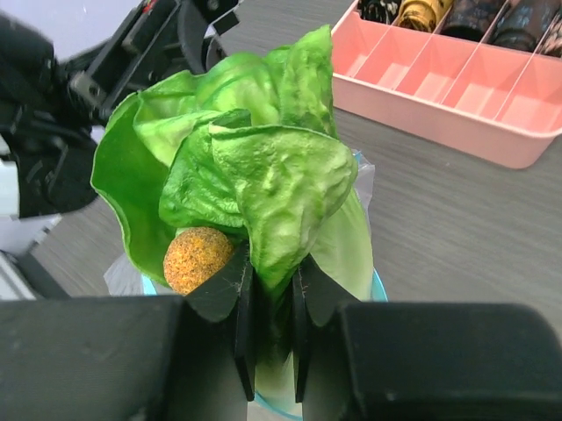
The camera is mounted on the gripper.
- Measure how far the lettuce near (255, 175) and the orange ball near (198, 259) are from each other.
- The distance is about 44 millimeters.
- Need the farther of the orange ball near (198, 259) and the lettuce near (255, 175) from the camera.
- The orange ball, it's more distant.
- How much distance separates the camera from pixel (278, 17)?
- That's 661 millimeters.
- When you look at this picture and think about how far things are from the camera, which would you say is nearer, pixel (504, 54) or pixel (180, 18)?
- That would be pixel (180, 18).
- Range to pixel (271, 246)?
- Roughly 97 millimeters from the viewpoint.
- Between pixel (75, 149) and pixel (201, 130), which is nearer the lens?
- It's pixel (201, 130).
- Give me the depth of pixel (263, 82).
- 121 millimeters, roughly.
